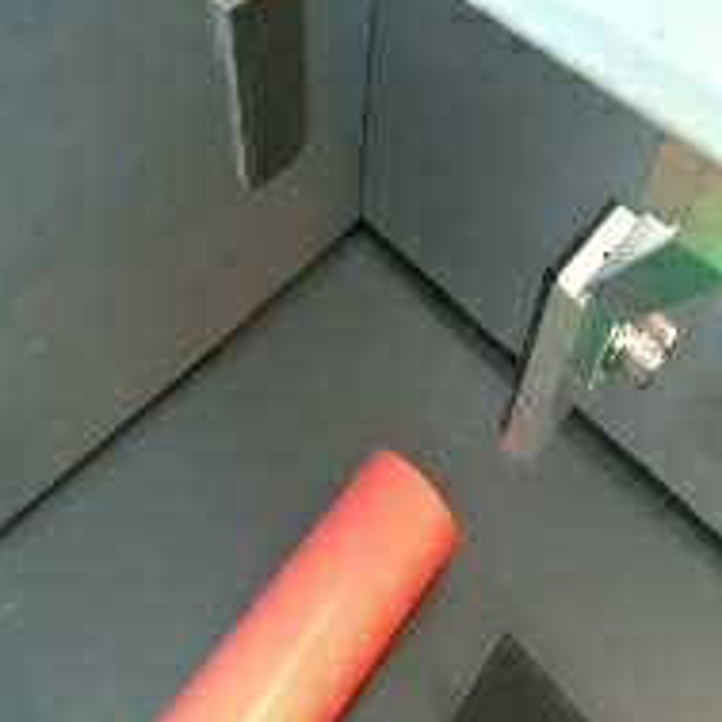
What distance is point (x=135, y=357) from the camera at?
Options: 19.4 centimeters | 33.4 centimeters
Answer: 33.4 centimeters
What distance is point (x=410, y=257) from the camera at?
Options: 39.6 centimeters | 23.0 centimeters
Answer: 39.6 centimeters
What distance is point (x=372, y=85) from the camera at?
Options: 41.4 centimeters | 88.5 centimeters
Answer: 41.4 centimeters
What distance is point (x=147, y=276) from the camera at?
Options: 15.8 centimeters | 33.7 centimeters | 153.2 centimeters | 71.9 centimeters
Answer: 33.7 centimeters
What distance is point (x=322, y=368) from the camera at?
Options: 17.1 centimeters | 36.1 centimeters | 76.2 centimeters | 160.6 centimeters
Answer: 36.1 centimeters
